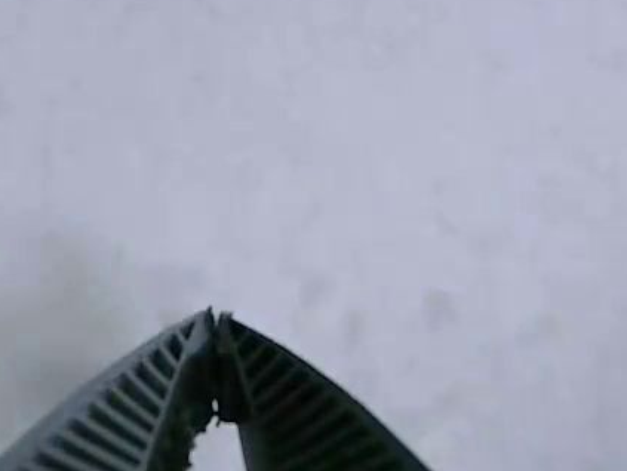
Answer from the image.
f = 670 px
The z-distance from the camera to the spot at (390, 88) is 0.160 metres.
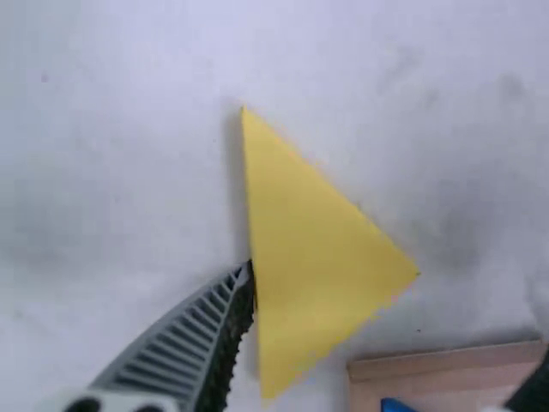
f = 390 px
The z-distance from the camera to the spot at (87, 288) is 0.134 metres.
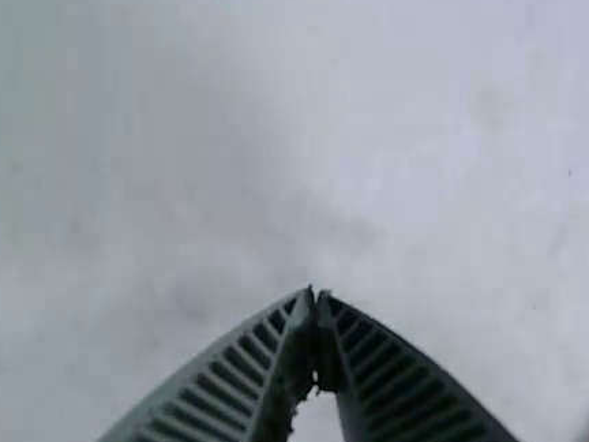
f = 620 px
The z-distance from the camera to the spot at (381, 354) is 0.106 metres.
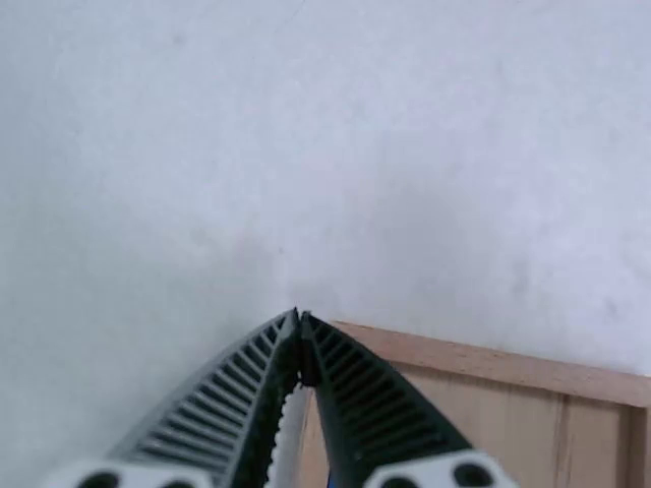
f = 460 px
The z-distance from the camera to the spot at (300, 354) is 0.122 metres.
